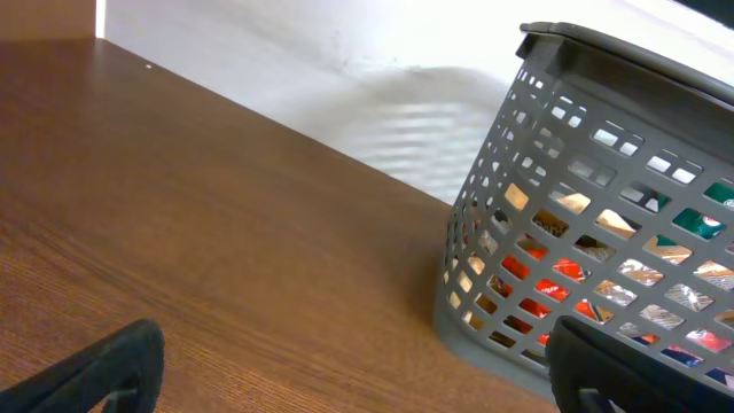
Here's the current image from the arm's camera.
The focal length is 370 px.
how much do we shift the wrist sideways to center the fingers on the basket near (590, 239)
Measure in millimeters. Looks like 157 millimeters to the right.
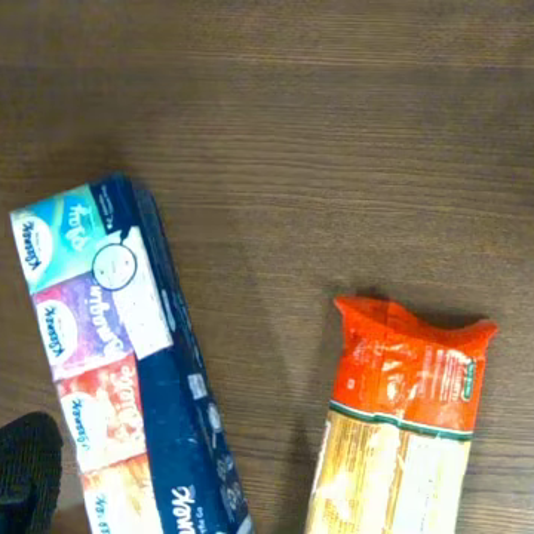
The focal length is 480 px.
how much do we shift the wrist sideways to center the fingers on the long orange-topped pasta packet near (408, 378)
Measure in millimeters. Looks like 48 millimeters to the right.
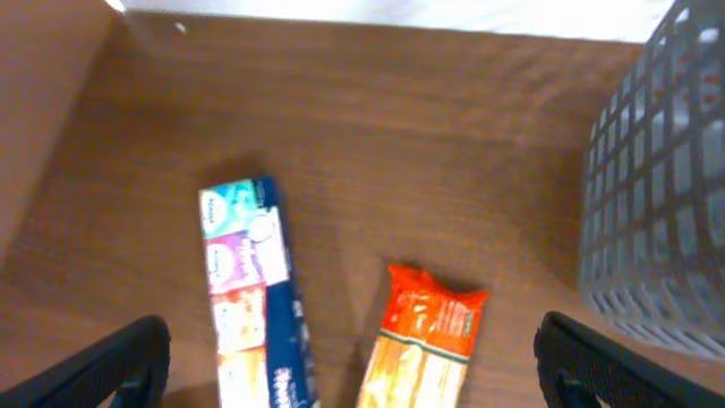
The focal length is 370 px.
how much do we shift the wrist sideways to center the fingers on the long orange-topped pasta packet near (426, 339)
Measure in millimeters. Looks like 56 millimeters to the right.
